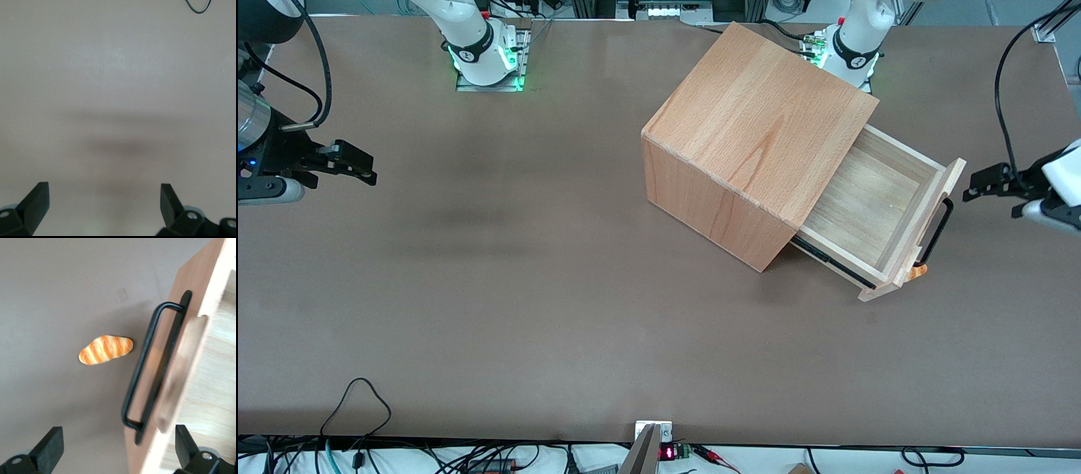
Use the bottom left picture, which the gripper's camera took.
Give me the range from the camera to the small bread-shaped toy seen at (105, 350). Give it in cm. Approximately 46.1cm.
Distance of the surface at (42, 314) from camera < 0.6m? Yes.
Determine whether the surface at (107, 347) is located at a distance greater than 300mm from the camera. Yes.
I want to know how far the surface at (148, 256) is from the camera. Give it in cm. Approximately 46.2cm.
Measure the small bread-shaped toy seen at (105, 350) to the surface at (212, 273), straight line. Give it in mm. Approximately 315mm.
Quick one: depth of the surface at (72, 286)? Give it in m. Approximately 0.465m.
